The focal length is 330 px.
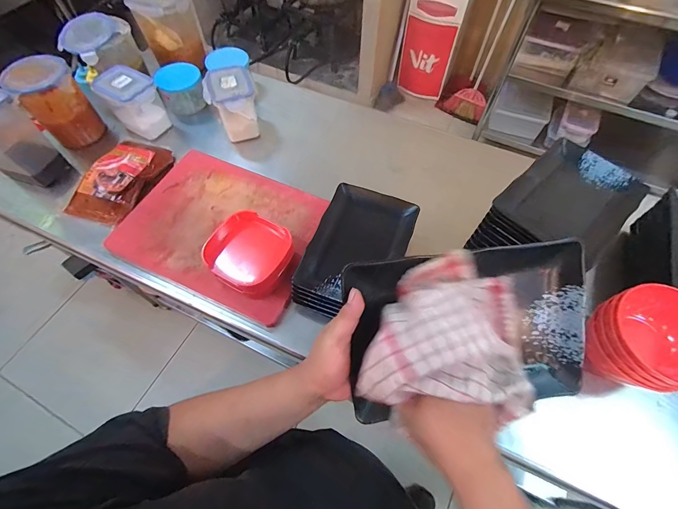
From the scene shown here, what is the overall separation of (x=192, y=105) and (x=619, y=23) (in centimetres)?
165.7

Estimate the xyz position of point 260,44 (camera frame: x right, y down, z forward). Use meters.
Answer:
(-0.519, -1.387, 2.175)

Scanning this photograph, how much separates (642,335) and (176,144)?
1095mm

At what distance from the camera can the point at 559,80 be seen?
1543 millimetres

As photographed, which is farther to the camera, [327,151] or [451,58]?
[451,58]

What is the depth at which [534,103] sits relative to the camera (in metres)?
1.667

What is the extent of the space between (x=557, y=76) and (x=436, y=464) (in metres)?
1.853

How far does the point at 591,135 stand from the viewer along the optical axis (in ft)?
5.089

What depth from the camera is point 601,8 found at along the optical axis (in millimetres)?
1285

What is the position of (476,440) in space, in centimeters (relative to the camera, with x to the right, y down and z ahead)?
(12.0, 16.2, 28.6)

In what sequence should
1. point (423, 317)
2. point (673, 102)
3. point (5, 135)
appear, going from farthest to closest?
point (673, 102) > point (5, 135) > point (423, 317)

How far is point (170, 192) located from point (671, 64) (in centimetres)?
208.7

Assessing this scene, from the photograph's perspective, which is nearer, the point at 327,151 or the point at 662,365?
the point at 662,365

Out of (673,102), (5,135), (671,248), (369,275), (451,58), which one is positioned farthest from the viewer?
(451,58)

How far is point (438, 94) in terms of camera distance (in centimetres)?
205.1

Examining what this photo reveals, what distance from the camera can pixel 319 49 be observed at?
6.829ft

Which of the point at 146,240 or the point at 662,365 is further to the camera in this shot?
the point at 146,240

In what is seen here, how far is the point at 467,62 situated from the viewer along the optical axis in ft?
7.121

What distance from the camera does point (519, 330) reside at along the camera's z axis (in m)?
0.361

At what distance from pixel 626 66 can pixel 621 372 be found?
1441 mm

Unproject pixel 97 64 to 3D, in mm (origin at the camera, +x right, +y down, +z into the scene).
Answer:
(-583, -458, 795)

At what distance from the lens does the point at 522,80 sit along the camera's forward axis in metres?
1.586

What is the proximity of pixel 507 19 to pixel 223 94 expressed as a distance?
67.37 inches
